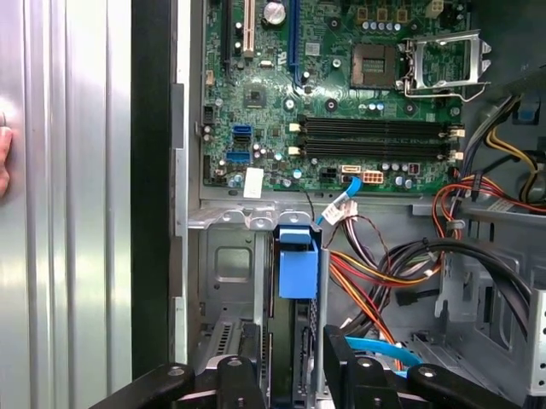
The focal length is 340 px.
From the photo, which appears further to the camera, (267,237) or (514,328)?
(514,328)

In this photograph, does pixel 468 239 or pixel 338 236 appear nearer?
pixel 468 239

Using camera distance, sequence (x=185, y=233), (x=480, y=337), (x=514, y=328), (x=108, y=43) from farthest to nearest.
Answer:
(x=108, y=43), (x=480, y=337), (x=514, y=328), (x=185, y=233)

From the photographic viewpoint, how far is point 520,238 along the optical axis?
240 millimetres

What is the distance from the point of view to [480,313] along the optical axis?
33.9 centimetres

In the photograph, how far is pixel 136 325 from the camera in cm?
16.8

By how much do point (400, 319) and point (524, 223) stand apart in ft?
0.527

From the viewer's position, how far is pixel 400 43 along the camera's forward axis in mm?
311

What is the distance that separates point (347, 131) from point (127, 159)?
21.7 cm

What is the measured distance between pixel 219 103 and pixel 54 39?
17.9 cm

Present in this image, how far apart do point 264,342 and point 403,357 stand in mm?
93

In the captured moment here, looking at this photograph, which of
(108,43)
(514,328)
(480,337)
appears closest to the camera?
(514,328)

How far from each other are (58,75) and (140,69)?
0.235 metres

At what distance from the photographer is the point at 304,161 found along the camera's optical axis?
0.318 m

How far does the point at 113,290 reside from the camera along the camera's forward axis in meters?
0.345

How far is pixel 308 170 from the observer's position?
0.319 m

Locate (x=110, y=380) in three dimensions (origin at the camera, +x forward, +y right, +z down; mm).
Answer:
(352, -172, 181)

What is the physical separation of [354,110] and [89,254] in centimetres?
30.0

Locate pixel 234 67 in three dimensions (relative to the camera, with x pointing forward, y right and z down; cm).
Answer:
(31.1, -3.6, -13.1)

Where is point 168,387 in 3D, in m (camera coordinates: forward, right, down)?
(0.095, -0.030, 0.050)

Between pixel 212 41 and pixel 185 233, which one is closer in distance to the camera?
pixel 185 233

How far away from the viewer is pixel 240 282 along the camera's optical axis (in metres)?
0.341

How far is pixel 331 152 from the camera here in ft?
1.030
